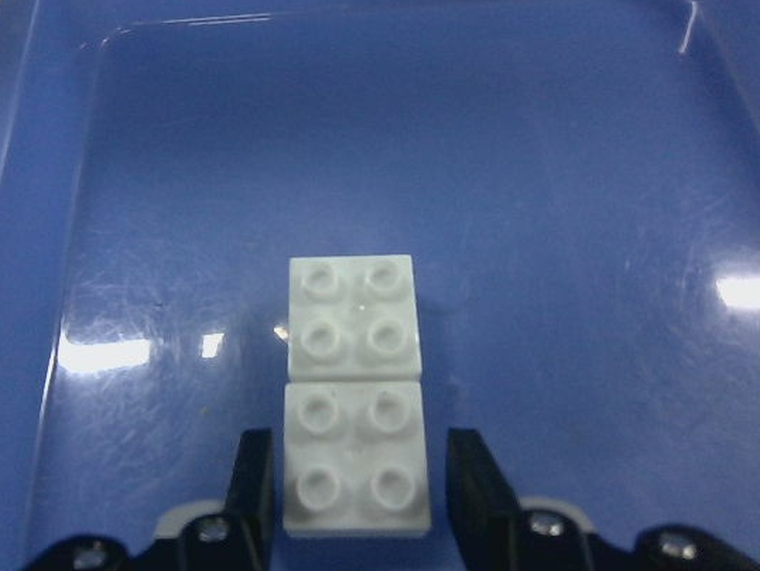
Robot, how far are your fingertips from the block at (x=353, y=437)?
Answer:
1.8 cm
